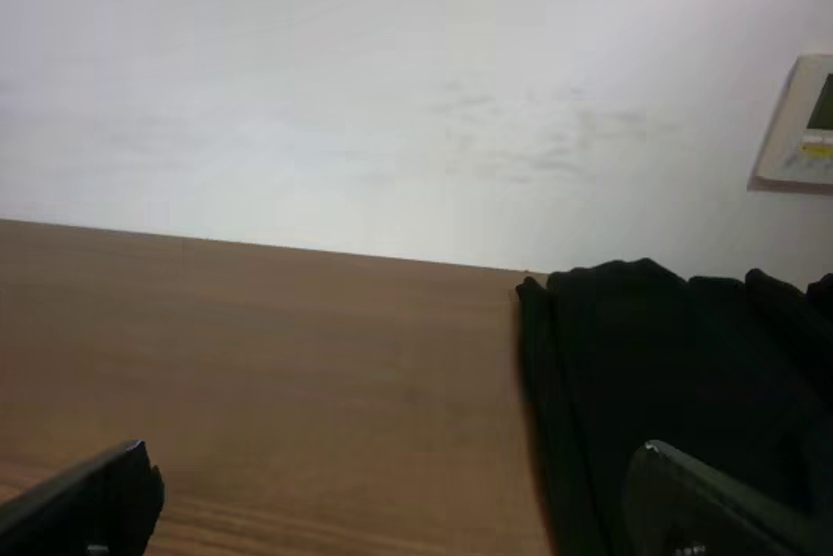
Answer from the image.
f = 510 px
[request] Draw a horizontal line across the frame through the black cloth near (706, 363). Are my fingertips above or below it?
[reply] In the frame, the fingertips are below the black cloth near (706, 363).
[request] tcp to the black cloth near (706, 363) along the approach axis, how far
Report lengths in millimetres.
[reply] 295 millimetres from the fingertips.
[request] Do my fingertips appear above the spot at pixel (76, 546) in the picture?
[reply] Yes.
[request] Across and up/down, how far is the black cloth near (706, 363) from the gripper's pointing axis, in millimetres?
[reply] It's 269 millimetres to the right and 173 millimetres down.
